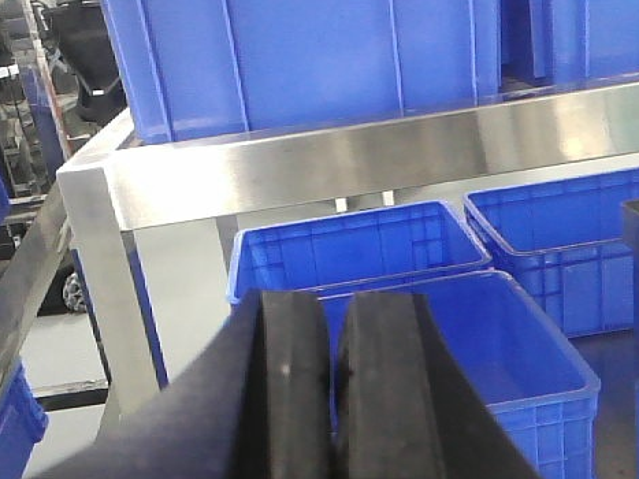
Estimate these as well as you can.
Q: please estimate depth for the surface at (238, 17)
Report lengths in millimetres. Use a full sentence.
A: Measured from the camera, the surface at (238, 17) is 542 millimetres away.
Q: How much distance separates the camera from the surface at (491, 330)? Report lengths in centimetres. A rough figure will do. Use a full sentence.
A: The distance from the camera to the surface at (491, 330) is 103 centimetres.
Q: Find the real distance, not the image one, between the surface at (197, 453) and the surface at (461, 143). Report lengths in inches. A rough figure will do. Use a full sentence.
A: The actual distance between the surface at (197, 453) and the surface at (461, 143) is close to 20 inches.
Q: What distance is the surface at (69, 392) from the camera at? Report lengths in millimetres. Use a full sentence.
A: From the viewpoint of this photo, the surface at (69, 392) is 1389 millimetres away.
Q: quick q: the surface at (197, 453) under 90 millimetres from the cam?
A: yes
